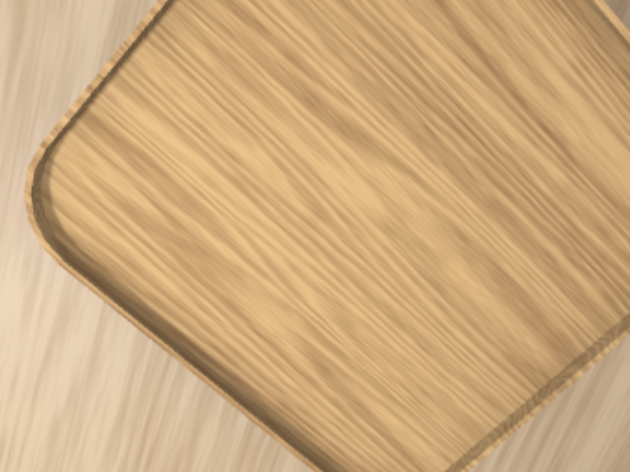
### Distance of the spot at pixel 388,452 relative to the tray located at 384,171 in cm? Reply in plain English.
Measured point to point, the tray located at 384,171 and the spot at pixel 388,452 are 17.0 centimeters apart.

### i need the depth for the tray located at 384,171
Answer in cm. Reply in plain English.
The range from the camera to the tray located at 384,171 is 38.1 centimeters.

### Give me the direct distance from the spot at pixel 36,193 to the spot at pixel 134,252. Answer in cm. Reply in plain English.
The spot at pixel 36,193 and the spot at pixel 134,252 are 5.7 centimeters apart.

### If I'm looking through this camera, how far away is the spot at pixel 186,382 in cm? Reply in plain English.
The distance between the lens and the spot at pixel 186,382 is 42.2 centimeters.

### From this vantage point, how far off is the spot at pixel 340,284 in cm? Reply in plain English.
In camera coordinates, the spot at pixel 340,284 has a depth of 39.8 centimeters.

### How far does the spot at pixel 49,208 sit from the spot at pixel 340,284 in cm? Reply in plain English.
As the crow flies, the spot at pixel 340,284 to the spot at pixel 49,208 is 16.0 centimeters.

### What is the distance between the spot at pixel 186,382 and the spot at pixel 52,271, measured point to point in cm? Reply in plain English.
In the real scene, the spot at pixel 186,382 and the spot at pixel 52,271 are separated by 9.7 centimeters, point to point.

